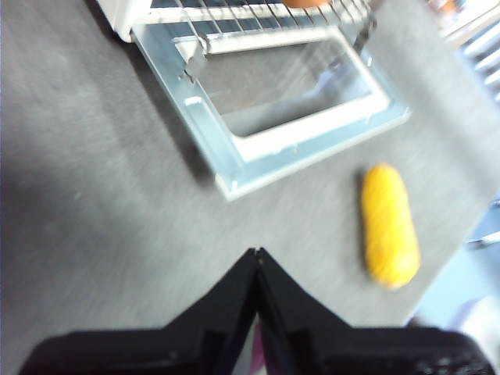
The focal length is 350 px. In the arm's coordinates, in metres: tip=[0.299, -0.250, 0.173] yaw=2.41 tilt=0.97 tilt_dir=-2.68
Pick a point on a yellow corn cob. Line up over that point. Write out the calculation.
Yellow corn cob: at (393, 254)
Going straight down, the gripper lands at: (150, 332)
Error right in the image ≈ 0.212 m
Error up in the image ≈ 0.077 m
Image right, in the arm's axes = (cos(yaw), sin(yaw)) = (cos(2.41), sin(2.41)) = (-0.744, 0.668)
Image up, in the arm's axes = (-sin(yaw), cos(yaw)) = (-0.668, -0.744)
Move = error right × image right + error up × image up = 0.212 × (-0.744, 0.668) + 0.077 × (-0.668, -0.744) = (-0.209, 0.084) m
New position = tip + move = (0.299, -0.250) + (-0.209, 0.084) = (0.090, -0.166) m
Distance to move = √((-0.209)² + 0.084²) = 0.225 m
Already lined up (within 0.02 m)? 0.225 ≥ 0.02, so no
